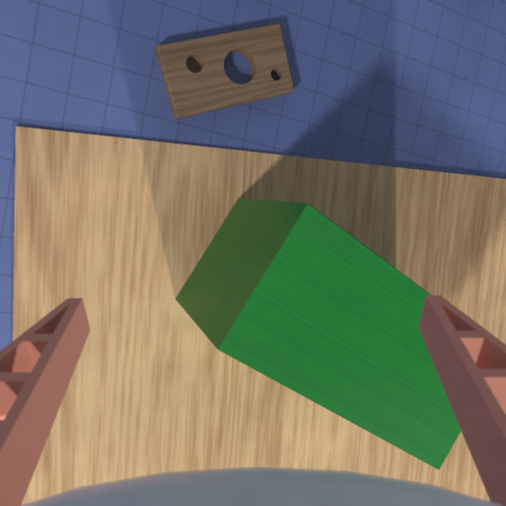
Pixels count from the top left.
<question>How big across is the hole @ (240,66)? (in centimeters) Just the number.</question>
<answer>1.9</answer>
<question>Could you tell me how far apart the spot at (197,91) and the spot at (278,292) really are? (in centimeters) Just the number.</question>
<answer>13.0</answer>
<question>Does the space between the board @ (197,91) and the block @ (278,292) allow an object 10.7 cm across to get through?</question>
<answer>no</answer>
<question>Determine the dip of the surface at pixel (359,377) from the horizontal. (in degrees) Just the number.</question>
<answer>0</answer>
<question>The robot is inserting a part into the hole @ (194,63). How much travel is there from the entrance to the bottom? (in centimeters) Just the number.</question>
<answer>0.7</answer>
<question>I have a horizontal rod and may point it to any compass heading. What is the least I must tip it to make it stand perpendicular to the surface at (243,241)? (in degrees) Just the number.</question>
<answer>0</answer>
